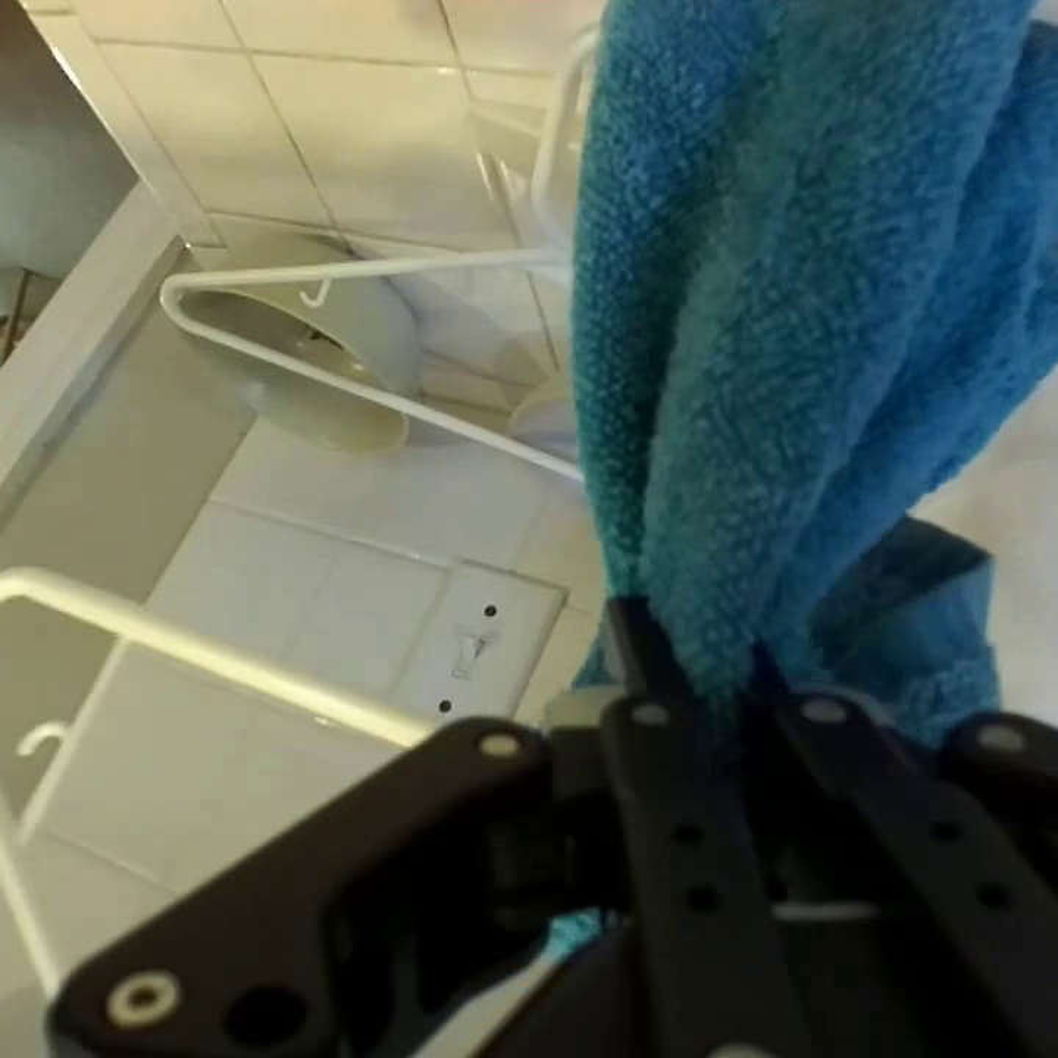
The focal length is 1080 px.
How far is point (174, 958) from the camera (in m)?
0.088
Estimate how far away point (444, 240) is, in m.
0.541
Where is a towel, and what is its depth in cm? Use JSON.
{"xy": [791, 307], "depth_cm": 13.6}
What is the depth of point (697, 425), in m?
0.143
